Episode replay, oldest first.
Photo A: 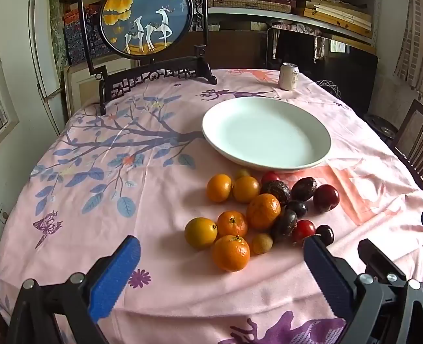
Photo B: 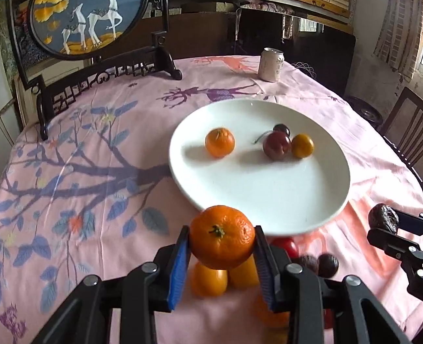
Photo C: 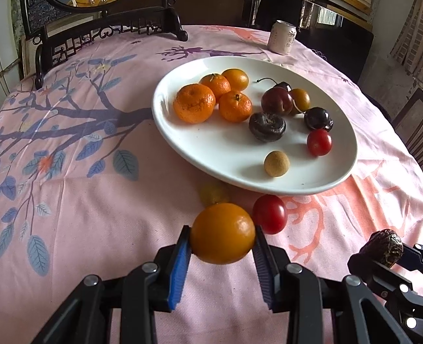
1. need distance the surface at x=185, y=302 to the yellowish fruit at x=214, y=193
Estimated: 8.5 cm.
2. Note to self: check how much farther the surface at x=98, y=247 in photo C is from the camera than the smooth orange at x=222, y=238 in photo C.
The surface at x=98, y=247 in photo C is 3.7 cm farther back.
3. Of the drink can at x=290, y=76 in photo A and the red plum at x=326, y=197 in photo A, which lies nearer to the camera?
The red plum, it seems.
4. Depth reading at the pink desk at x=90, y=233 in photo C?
Maybe 14.0 cm.
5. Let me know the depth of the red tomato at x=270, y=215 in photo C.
I'd say 14.4 cm.
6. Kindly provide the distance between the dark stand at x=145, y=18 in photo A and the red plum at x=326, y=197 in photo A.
Just about 64.8 cm.
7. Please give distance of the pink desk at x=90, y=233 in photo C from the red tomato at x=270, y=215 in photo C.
roughly 14.7 cm
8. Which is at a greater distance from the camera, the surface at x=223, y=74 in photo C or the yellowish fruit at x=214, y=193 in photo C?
That's the surface at x=223, y=74 in photo C.
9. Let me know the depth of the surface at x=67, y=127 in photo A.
45.0 cm.
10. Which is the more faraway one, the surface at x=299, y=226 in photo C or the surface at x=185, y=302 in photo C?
The surface at x=299, y=226 in photo C, by depth.
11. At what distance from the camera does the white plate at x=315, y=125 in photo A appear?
I'd estimate 38.2 cm.
